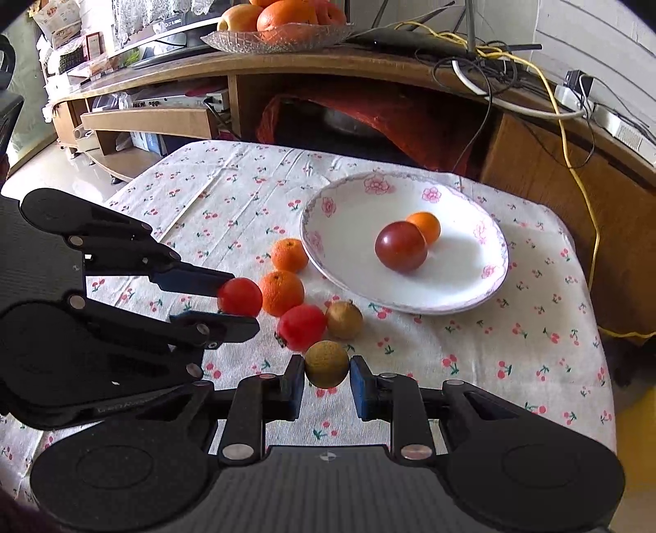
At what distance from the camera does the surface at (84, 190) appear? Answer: Approximately 94.3 cm
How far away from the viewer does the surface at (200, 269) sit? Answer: Approximately 16.6 cm
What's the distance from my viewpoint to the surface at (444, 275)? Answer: Approximately 24.1 cm
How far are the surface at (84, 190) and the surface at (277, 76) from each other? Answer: Approximately 110.3 cm
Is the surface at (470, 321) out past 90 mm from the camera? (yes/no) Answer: Yes
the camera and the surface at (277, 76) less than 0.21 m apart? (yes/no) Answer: No
